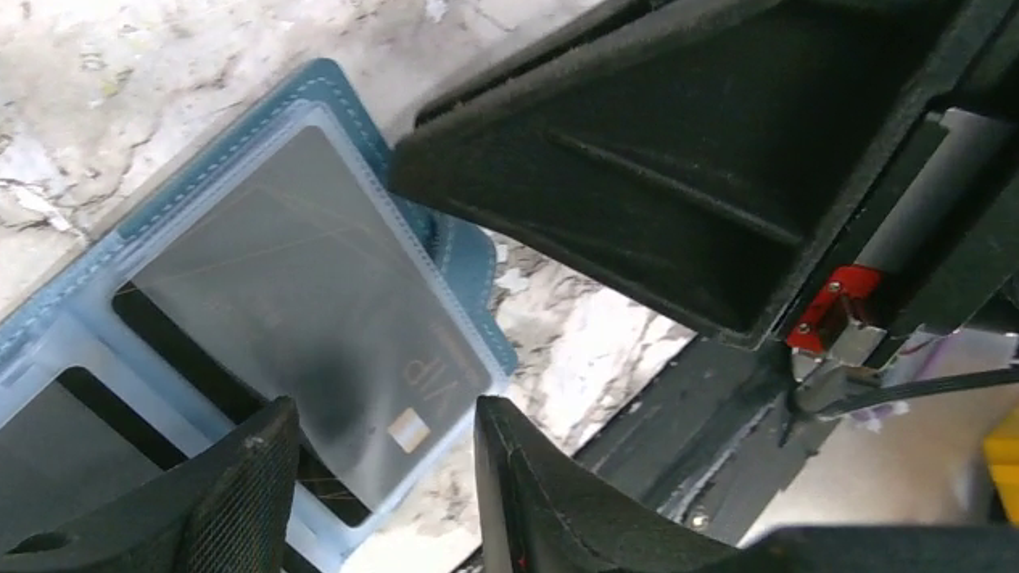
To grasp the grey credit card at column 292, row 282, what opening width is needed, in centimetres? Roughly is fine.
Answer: I'd say 5 centimetres.
